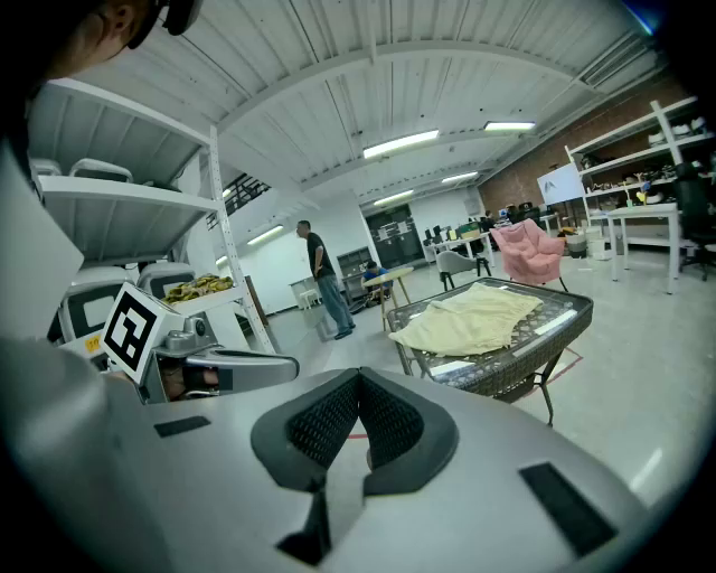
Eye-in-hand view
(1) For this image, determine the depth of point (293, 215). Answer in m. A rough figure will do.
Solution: About 4.4 m.
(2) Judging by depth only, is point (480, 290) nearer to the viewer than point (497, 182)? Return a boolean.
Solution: True
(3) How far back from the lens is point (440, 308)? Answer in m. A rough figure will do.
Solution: Its depth is about 0.7 m.
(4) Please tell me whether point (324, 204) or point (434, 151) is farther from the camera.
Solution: Point (324, 204), I'd say.
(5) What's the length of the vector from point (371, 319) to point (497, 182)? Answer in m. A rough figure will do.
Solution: That's roughly 6.2 m.
